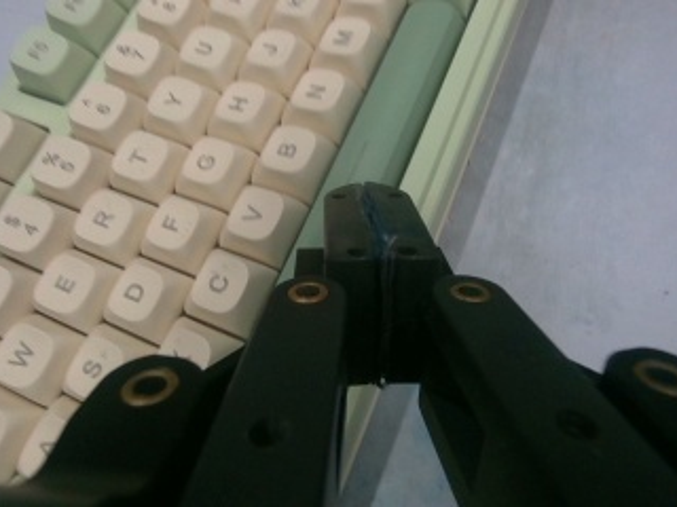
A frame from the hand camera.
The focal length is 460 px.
Prompt: Find the distance between the point at [610, 398] and the camera. I need it in cm. Round it.
Response: 6

Prompt: camera to the green spacebar seen at [388, 127] distance pls
I need it in cm. Round it.
Response: 12

Prompt: Who is nearer to the camera, the point at [140, 383] or the point at [639, 144]?
Response: point at [140, 383]

Prompt: Which sits further from the lens, the point at [187, 347] or the point at [32, 119]?
Response: point at [32, 119]

Prompt: Along the viewing direction, how far away is the point at [303, 34] in cm? Round it.
Response: 13

Prompt: Distance between the green spacebar seen at [388, 127] and the point at [140, 383] please
I need it in cm. Round it.
Response: 8

Prompt: What depth does the camera see the point at [504, 96] at in cm? Round it.
Response: 14

